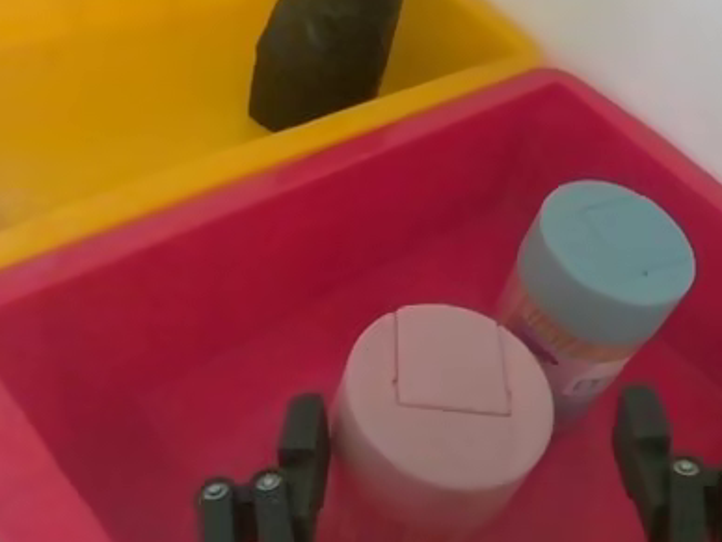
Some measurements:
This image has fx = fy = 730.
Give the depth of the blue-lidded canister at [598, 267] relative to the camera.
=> 197 mm.
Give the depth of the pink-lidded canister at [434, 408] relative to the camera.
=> 160 mm.
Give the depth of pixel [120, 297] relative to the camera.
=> 198 mm.
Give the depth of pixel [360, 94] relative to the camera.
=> 309 mm.
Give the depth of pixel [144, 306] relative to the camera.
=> 207 mm.
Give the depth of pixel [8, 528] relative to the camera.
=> 146 mm.
